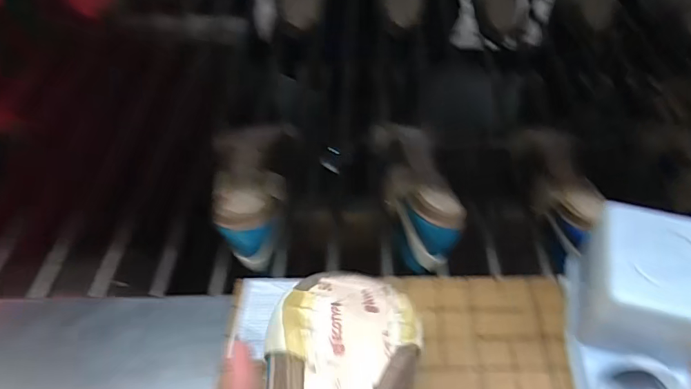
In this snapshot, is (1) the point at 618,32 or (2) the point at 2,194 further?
(1) the point at 618,32

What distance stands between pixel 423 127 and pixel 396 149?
377mm

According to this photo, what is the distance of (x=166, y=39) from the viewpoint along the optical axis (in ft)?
2.96

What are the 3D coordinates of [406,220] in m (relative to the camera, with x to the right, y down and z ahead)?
(0.073, 0.032, 0.524)

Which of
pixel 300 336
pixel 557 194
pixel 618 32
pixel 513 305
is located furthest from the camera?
pixel 618 32

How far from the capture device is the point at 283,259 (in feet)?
1.80

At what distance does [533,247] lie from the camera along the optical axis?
1.767ft

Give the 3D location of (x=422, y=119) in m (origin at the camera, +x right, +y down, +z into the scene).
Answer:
(0.160, -0.148, 0.928)

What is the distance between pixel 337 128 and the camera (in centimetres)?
103.4

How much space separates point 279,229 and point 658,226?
15.25 inches

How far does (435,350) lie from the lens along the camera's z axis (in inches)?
16.02

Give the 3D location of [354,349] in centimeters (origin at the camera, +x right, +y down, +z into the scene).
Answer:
(0.6, 8.9, 25.6)

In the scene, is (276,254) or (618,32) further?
(618,32)

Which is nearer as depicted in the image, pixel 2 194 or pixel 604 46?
pixel 2 194

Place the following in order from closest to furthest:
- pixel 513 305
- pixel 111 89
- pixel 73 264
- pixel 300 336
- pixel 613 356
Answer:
1. pixel 300 336
2. pixel 613 356
3. pixel 513 305
4. pixel 73 264
5. pixel 111 89

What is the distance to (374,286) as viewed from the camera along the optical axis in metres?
0.34

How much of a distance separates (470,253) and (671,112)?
0.64 m

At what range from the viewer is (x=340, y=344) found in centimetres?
25.7

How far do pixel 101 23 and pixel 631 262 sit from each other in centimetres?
98.0

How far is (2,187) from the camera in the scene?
63.6cm

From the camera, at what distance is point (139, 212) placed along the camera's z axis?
636 mm

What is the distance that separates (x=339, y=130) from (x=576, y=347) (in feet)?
2.41

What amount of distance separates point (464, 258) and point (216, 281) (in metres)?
0.31
